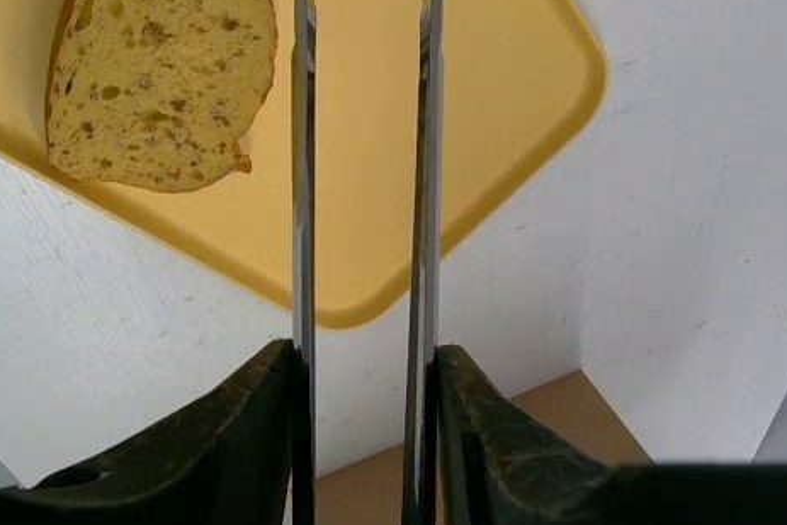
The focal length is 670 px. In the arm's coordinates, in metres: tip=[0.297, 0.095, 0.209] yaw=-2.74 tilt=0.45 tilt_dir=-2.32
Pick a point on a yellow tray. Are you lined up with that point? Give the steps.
Yellow tray: pixel (492, 48)
Where the gripper would land: (208, 74)
Error right in the image: about 0.144 m
Error up in the image: about -0.019 m (measured in the arm's xy plane; from this camera angle, the point appears above the landing spot)
Image right, in the arm's axes = (cos(yaw), sin(yaw)) = (cos(-2.74), sin(-2.74)) = (-0.920, -0.391)
Image up, in the arm's axes = (-sin(yaw), cos(yaw)) = (0.391, -0.920)
Move = error right * image right + error up * image up = 0.144 * (-0.920, -0.391) + (-0.019) * (0.391, -0.920) = (-0.140, -0.039) m
Goal = tip + move = (0.297, 0.095) + (-0.140, -0.039) = (0.157, 0.056) m
Length of the move = sqrt((-0.140)^2 + (-0.039)^2) = 0.145 m
Lined up (within 0.02 m)? 0.145 >= 0.02, so no
